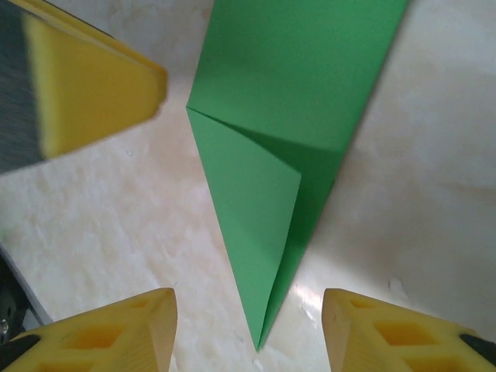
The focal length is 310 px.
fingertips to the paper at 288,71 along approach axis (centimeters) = 8.7
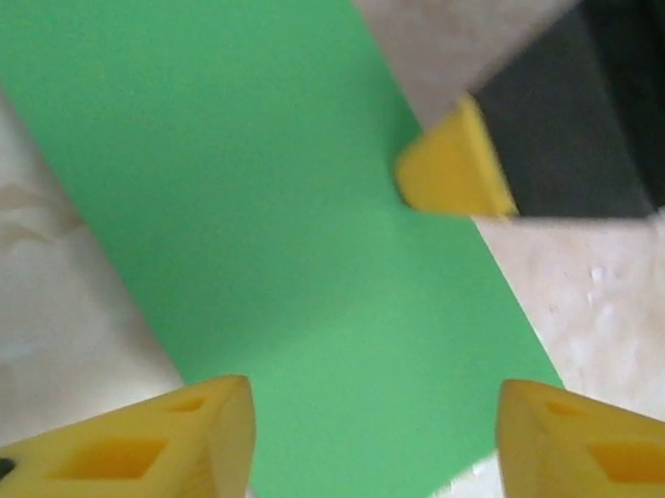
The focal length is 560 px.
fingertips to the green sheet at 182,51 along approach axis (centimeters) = 10.4
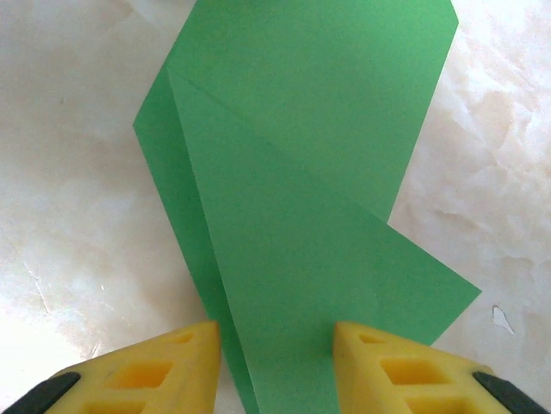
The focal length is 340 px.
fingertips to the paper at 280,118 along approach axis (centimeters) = 5.2
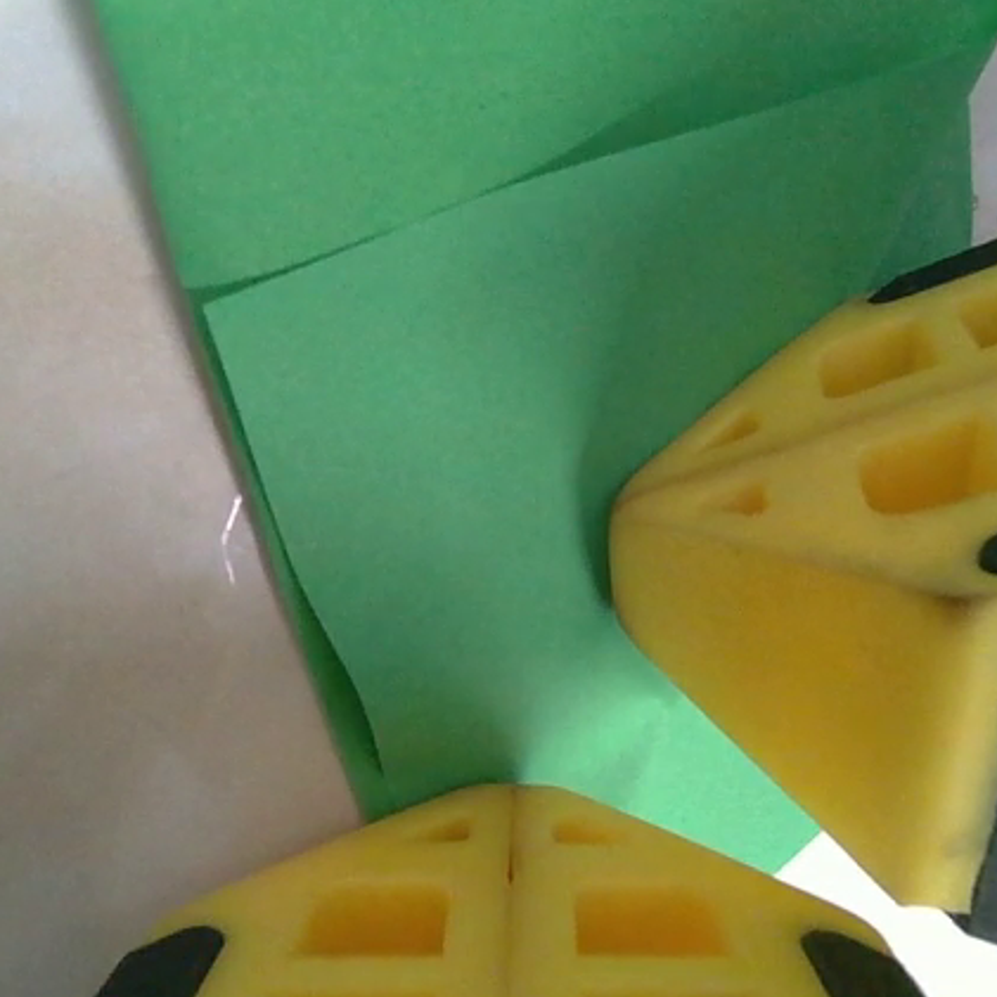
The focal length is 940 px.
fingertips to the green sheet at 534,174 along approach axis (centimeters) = 1.4
